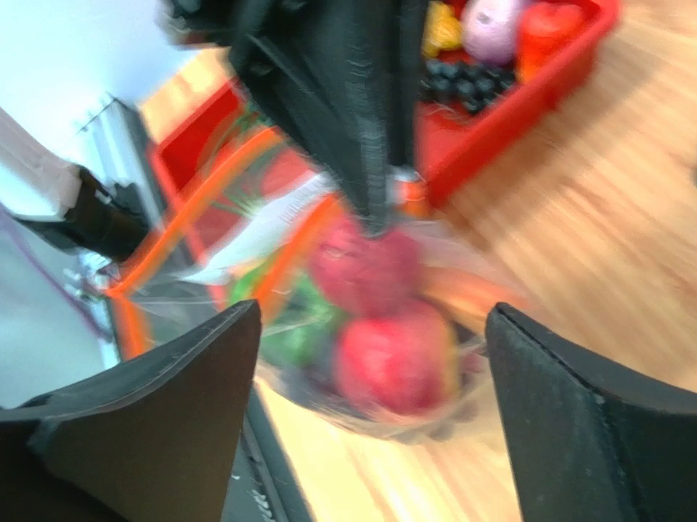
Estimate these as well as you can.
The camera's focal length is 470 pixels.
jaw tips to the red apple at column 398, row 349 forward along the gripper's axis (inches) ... 1.2
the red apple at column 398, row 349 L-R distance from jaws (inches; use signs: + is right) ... 0.5
